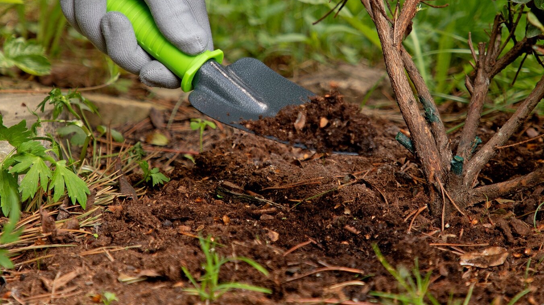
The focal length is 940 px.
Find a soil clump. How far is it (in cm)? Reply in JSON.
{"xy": [320, 125], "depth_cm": 74.4}
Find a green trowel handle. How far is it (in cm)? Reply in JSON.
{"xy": [150, 31], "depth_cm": 72.6}
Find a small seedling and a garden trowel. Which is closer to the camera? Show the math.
Small seedling: at (212, 273), depth ≈ 60.3 cm
Garden trowel: at (207, 69), depth ≈ 71.5 cm
Compare the depths: 60.3 < 71.5
Answer: small seedling
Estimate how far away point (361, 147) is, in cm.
76.1
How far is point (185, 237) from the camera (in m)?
0.66
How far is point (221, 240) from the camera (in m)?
0.65
